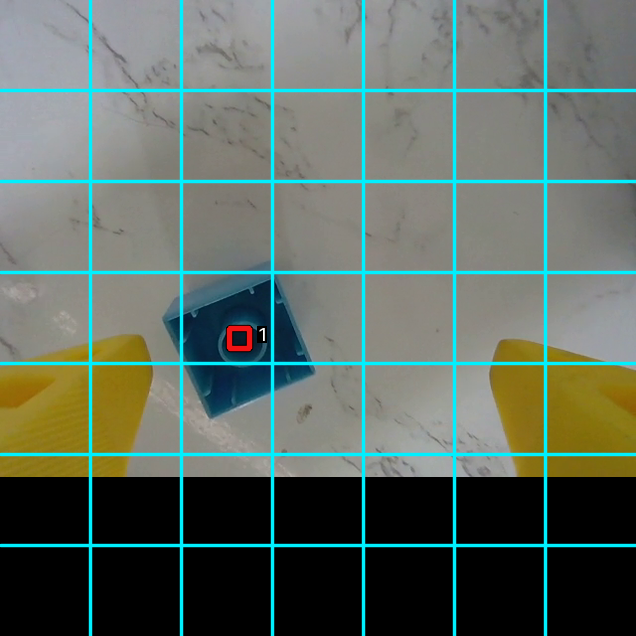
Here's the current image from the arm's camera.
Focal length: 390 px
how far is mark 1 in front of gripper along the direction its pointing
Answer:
Approximately 0.6 inches.
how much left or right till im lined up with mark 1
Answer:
0.9 inches to the left.
